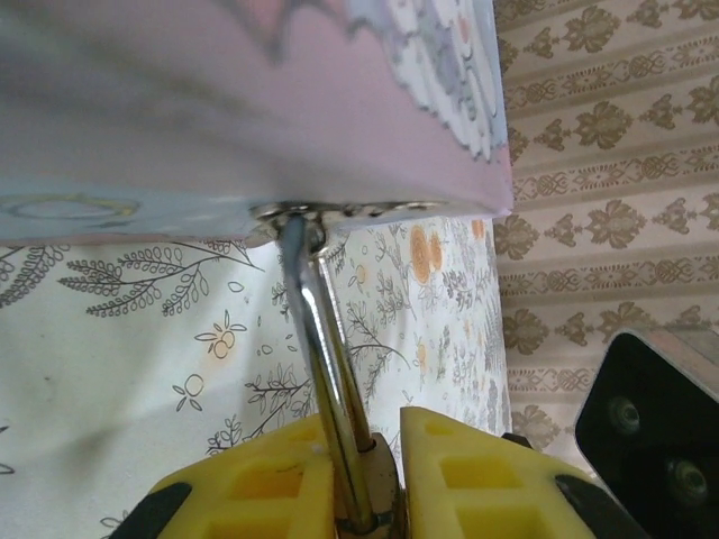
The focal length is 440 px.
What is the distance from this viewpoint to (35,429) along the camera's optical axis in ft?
0.255

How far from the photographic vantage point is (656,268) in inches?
22.71

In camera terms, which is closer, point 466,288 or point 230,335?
point 230,335

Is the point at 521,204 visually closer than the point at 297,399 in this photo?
No

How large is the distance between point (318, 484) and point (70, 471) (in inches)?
2.10

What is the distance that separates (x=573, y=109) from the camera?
0.627m

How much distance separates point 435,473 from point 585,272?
626mm

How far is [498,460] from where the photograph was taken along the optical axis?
0.229 ft

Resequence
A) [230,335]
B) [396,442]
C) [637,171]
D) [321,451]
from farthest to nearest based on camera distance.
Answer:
[637,171]
[396,442]
[230,335]
[321,451]

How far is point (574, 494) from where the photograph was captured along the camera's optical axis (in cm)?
5.8

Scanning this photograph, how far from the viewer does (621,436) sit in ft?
0.368

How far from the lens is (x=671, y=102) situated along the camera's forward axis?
0.576m

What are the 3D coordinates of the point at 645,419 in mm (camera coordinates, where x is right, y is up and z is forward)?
(68, -36, 105)

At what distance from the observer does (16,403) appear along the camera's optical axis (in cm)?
7.6

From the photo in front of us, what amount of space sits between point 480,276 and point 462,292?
100 millimetres

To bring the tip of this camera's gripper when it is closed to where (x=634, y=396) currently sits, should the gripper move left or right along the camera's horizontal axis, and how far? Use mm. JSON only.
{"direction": "right", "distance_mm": 66}

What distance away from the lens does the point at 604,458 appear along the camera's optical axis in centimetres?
11.9

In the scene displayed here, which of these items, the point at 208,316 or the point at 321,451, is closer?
the point at 321,451

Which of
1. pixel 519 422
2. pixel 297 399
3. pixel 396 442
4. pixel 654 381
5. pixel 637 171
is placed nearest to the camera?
pixel 654 381

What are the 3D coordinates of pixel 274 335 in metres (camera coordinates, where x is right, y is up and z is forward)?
(-0.029, -0.021, 0.144)

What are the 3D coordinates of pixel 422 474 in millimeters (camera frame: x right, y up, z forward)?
(9, -30, 65)

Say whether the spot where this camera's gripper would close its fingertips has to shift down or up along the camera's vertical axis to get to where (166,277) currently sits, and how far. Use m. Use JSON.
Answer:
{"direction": "up", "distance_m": 0.032}

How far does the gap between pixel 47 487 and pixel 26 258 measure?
0.042 m

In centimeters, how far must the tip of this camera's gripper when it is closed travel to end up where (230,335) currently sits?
5.3

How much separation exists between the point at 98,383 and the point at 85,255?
26mm

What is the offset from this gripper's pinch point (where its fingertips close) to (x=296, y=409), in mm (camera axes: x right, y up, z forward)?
(-25, -13, 56)

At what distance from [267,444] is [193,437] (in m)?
0.045
